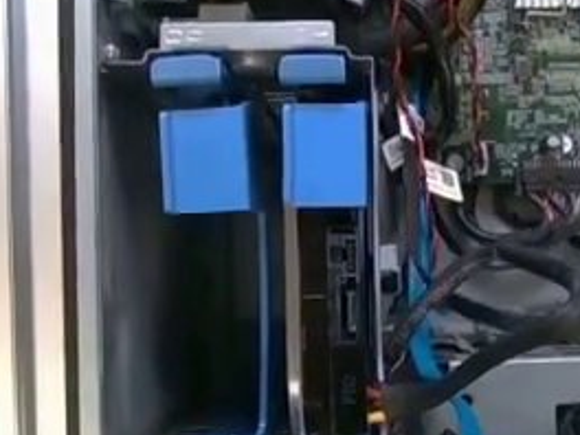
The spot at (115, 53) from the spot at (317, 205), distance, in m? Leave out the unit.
0.067
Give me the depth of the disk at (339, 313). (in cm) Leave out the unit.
22.3
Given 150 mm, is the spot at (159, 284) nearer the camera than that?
no
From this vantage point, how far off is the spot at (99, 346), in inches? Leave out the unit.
8.5
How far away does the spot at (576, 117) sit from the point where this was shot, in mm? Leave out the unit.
351
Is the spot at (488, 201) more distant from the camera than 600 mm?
no
